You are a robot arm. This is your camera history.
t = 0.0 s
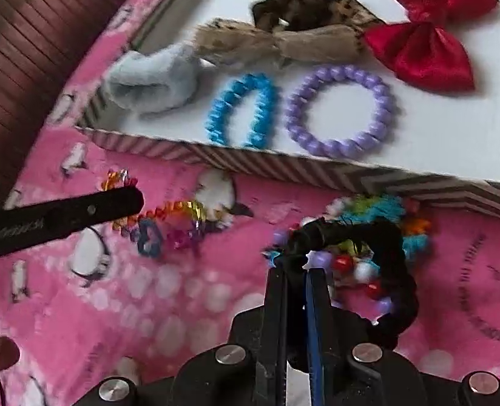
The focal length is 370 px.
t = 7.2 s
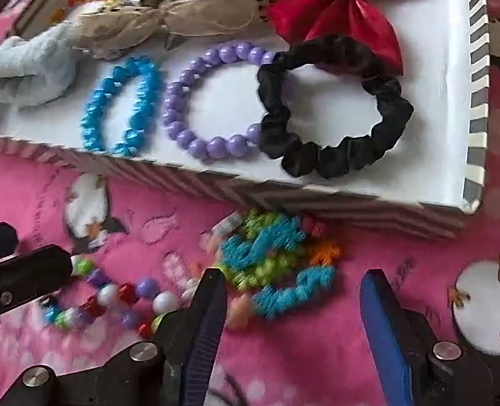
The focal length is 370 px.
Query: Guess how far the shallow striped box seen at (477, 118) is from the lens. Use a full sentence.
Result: The depth of the shallow striped box seen at (477, 118) is 0.107 m.
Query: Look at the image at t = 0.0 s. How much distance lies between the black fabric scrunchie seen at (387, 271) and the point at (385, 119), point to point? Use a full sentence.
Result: The Euclidean distance from the black fabric scrunchie seen at (387, 271) to the point at (385, 119) measures 0.097 m.
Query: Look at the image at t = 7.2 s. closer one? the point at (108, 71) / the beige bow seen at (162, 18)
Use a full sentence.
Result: Looking at the point at (108, 71) and the beige bow seen at (162, 18), the camera sits closer to the beige bow seen at (162, 18).
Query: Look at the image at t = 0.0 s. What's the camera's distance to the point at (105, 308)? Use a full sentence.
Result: The point at (105, 308) appears at a camera distance of 0.241 m.
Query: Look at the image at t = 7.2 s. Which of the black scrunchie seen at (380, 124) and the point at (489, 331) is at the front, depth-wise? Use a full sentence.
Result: Looking at the black scrunchie seen at (380, 124) and the point at (489, 331), the camera sits closer to the point at (489, 331).
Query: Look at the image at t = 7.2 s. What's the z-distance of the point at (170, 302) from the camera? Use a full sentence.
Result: The point at (170, 302) appears at a camera distance of 0.143 m.
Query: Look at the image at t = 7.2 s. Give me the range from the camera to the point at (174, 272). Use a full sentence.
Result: The point at (174, 272) has a depth from the camera of 0.156 m.
